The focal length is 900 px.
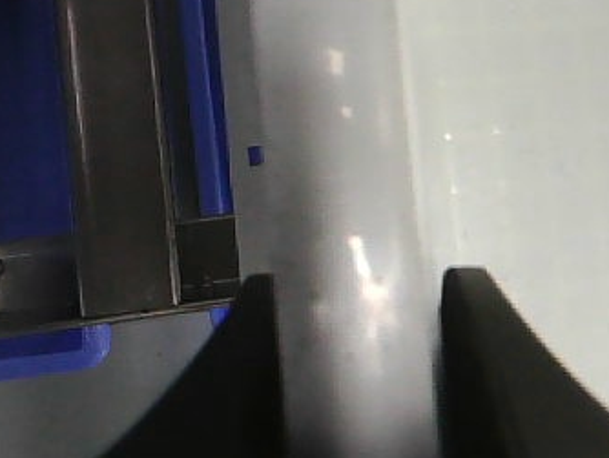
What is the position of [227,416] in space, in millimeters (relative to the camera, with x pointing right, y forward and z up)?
(-7, 86, -17)

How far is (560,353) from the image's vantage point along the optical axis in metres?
0.31

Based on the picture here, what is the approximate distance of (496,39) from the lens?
315 millimetres

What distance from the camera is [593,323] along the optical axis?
12.34 inches

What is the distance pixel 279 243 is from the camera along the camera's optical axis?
0.10 meters

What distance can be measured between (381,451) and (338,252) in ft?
0.07

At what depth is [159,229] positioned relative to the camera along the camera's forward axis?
0.37 m

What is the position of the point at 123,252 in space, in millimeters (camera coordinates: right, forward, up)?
(-72, 371, -9)

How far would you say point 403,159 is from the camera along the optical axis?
0.09 metres

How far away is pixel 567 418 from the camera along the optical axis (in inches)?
3.36

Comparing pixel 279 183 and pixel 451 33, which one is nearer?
pixel 279 183

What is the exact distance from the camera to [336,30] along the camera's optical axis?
0.313 feet

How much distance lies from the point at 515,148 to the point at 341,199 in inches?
9.24

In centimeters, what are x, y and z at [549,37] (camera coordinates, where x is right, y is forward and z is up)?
(8.9, 31.6, 6.9)

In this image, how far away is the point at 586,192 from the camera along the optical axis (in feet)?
1.05

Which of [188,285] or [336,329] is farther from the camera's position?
[188,285]

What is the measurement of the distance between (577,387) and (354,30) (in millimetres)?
43

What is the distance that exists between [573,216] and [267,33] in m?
0.24

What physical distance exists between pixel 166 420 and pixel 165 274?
288 millimetres

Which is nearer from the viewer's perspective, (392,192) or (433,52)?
(392,192)

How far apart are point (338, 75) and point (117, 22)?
0.29 m
